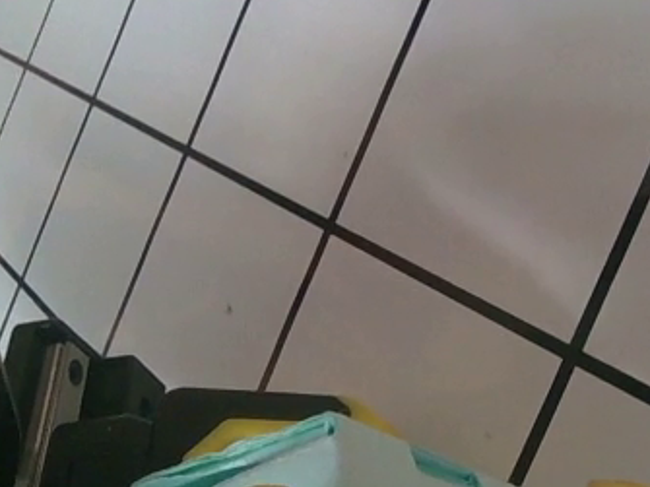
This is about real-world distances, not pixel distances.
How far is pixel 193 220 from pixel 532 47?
0.16 meters

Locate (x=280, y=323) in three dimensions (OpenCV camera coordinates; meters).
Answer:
(-0.014, 0.027, 0.264)

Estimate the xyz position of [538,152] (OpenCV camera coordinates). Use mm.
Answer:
(58, -25, 204)

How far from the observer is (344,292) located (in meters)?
0.24

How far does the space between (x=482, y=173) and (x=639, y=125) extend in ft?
0.16

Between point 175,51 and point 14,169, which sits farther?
point 14,169

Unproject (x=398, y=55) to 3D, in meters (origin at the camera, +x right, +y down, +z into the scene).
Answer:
(0.025, -0.062, 0.252)

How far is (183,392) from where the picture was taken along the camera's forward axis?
164 millimetres

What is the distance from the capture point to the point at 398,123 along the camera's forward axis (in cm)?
24.5

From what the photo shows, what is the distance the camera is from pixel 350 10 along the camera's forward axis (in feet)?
0.90

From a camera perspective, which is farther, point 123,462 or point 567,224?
point 567,224

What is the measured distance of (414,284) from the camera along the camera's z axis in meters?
0.23

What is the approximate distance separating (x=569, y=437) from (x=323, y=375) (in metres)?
0.09

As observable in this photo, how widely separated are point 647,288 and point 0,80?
442mm

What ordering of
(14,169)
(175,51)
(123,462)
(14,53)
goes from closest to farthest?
(123,462) < (175,51) < (14,169) < (14,53)

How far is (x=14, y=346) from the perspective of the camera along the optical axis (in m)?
0.18

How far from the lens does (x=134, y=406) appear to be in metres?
0.19

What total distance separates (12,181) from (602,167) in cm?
36.0

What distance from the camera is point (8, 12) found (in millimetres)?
520

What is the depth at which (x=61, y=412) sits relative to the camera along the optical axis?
169 millimetres

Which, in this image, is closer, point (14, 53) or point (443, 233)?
point (443, 233)

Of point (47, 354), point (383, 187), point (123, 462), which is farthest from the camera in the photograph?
point (383, 187)

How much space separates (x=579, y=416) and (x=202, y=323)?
0.16m
